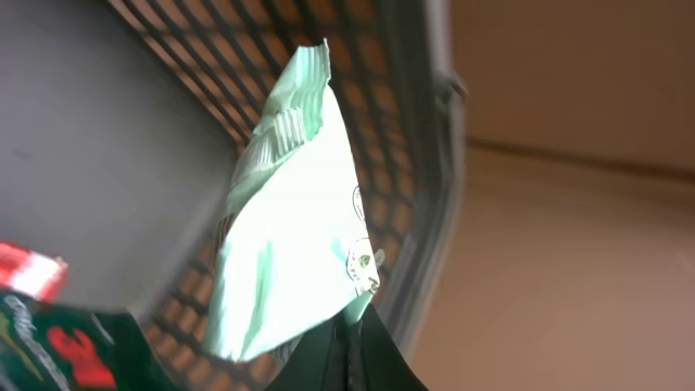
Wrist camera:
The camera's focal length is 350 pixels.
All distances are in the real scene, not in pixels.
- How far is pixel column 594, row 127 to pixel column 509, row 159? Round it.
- Straight line: 12 centimeters.
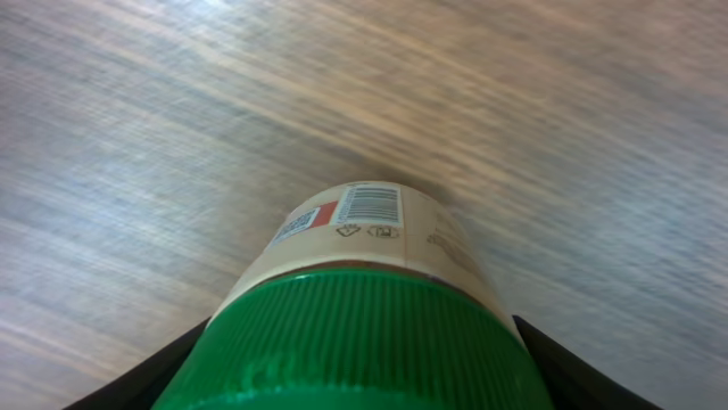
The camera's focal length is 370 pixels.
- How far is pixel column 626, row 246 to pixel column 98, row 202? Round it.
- Straight line: 20 centimeters.
